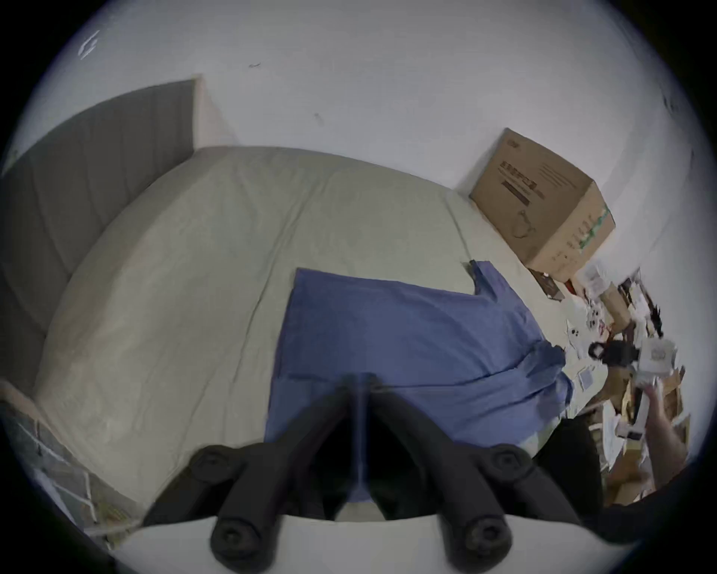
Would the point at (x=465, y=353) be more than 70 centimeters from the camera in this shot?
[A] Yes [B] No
[B] No
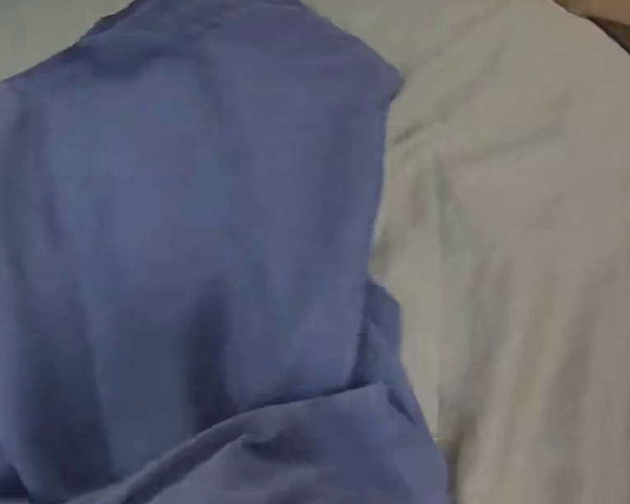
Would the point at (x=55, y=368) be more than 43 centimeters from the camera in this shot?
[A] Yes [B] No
[B] No
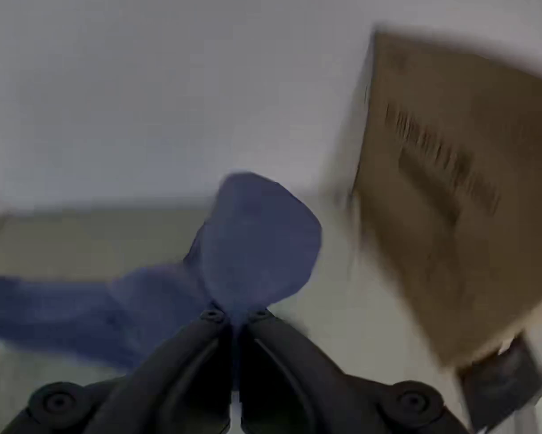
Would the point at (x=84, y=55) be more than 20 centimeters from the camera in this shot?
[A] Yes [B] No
[A] Yes
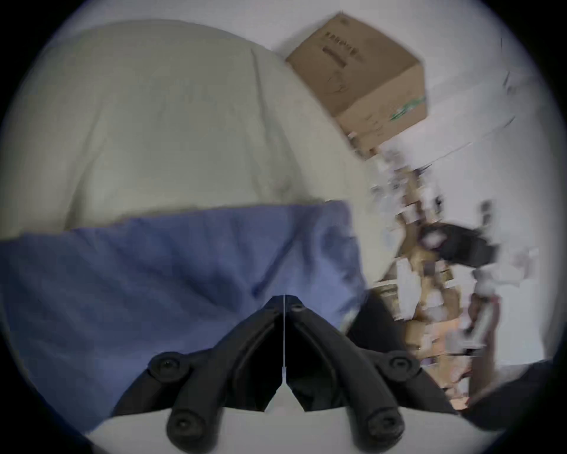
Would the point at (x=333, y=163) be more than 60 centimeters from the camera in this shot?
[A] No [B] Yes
[A] No
